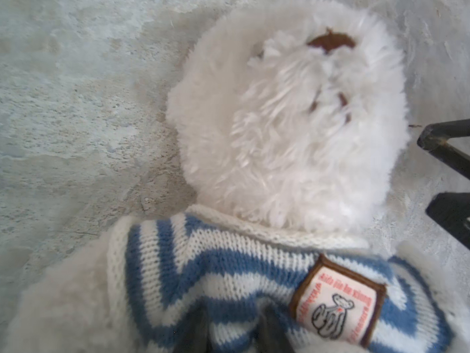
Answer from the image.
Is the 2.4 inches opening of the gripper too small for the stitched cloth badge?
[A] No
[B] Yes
A
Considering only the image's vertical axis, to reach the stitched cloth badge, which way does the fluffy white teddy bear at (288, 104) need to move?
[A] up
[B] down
B
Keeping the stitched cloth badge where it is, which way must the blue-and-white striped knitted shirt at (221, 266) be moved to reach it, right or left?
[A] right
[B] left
A
